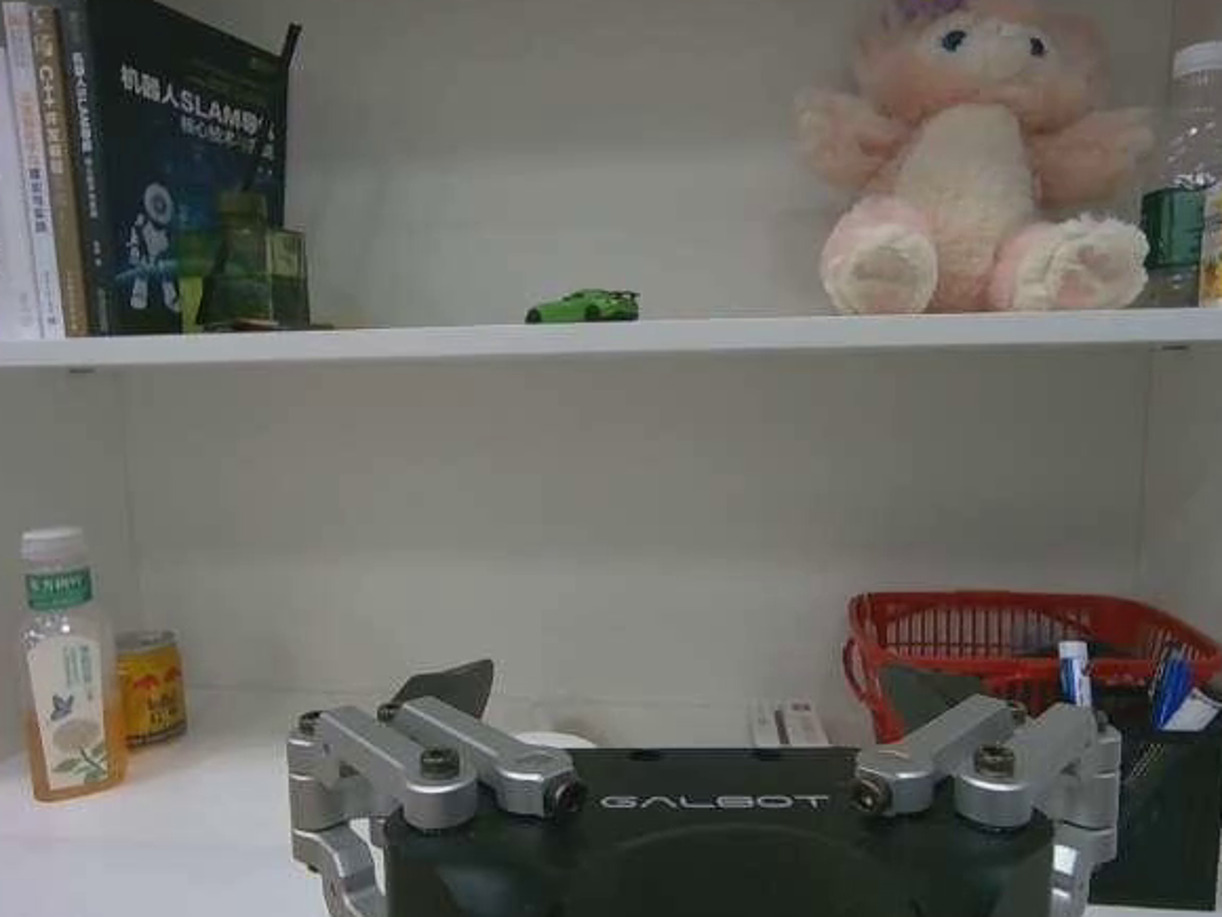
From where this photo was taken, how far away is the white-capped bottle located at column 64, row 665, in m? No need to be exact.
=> 0.62 m
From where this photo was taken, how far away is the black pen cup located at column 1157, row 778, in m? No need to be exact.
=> 0.47 m
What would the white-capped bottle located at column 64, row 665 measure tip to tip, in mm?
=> 207 mm
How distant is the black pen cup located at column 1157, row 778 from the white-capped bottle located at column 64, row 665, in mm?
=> 744 mm
